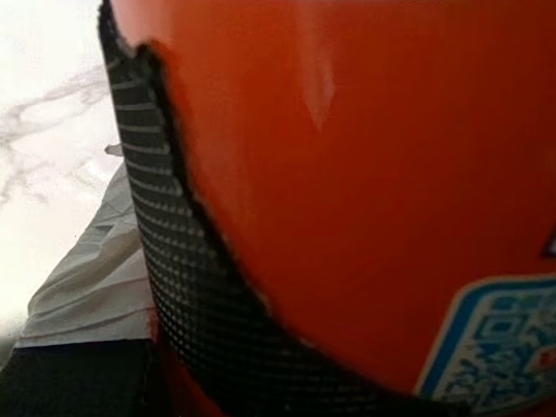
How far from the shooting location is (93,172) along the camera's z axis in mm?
601

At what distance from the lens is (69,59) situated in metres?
0.50

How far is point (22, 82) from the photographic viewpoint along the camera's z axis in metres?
0.52

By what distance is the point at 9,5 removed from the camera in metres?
0.46

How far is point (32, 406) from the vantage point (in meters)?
0.08

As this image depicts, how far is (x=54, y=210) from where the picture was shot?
64.4cm

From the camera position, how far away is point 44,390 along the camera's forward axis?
0.274 feet

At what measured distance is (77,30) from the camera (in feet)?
1.58
